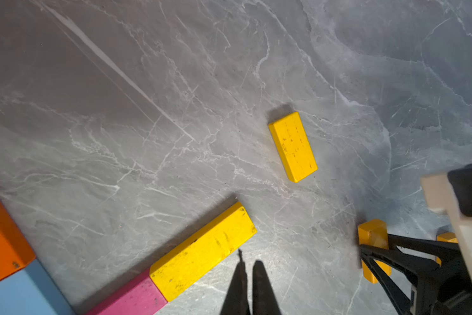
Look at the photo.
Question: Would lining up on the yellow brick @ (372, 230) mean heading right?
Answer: Yes

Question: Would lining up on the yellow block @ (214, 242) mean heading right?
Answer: No

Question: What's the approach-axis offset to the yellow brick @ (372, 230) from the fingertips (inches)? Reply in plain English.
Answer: To be level with the yellow brick @ (372, 230), the gripper must still advance 4.5 inches.

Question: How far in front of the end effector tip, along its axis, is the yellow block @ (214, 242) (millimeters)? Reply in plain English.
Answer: The fingertips would draw even with the yellow block @ (214, 242) after a forward move of 71 millimeters.

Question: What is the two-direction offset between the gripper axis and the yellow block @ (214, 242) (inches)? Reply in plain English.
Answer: To center the yellow block @ (214, 242) on the tool axis, the gripper moves 1.3 inches to the left and 2.4 inches down.

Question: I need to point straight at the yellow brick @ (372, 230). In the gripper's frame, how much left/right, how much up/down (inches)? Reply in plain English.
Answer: In the tool frame, pointing the fingers straight at the yellow brick @ (372, 230) calls for a shift of 5.4 inches to the right and 3.7 inches down.

